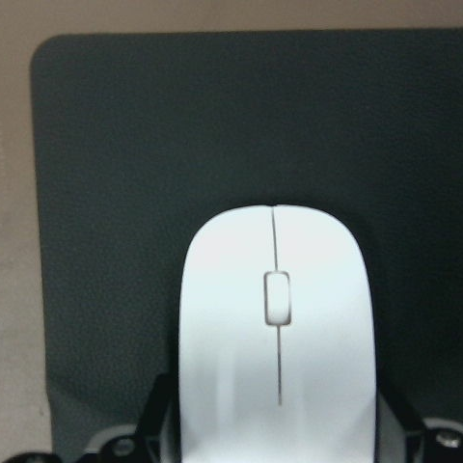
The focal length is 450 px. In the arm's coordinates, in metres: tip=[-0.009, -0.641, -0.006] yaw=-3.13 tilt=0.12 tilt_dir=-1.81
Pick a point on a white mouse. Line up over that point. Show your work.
White mouse: at (276, 339)
Going straight down, the gripper lands at: (270, 392)
Error right in the picture ≈ -0.001 m
Error up in the picture ≈ 0.026 m
Picture right, in the arm's axes = (cos(yaw), sin(yaw)) = (cos(-3.13), sin(-3.13)) = (-1.000, -0.012)
Picture up, in the arm's axes = (-sin(yaw), cos(yaw)) = (0.012, -1.000)
Move = error right × picture right + error up × picture up = -0.001 × (-1.000, -0.012) + 0.026 × (0.012, -1.000) = (0.001, -0.026) m
Goal = tip + move = (-0.009, -0.641) + (0.001, -0.026) = (-0.008, -0.667) m
Length of the move = √(0.001² + (-0.026)²) = 0.026 m
Lined up already (within 0.02 m)? 0.026 ≥ 0.02, so no
